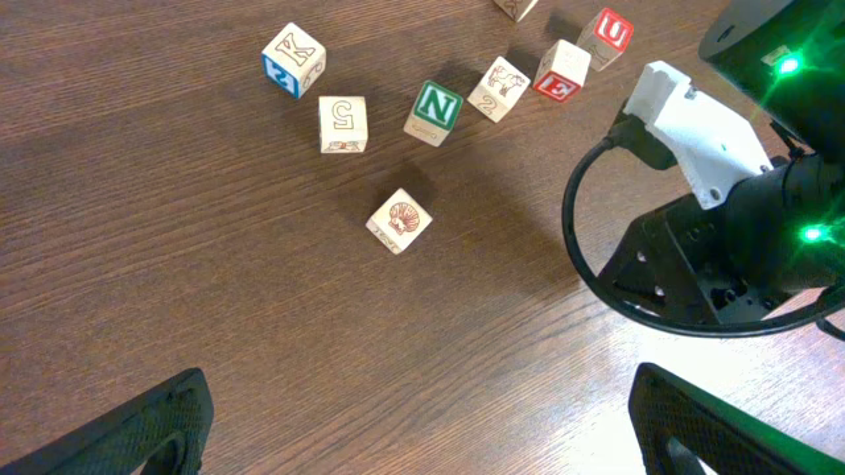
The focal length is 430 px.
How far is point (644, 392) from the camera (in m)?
0.09
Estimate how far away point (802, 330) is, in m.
0.39
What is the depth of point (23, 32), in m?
0.27
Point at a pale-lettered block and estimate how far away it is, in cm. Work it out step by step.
Location: (295, 53)
Endpoints: (275, 80), (312, 38)
Span in pixels = sqrt((312 - 275)**2 + (80 - 38)**2) = 56 px
Real span ~ 3.9 cm
Distance = focal length * real span / span in pixels = 430 * 3.9 / 56 = 29.9 cm
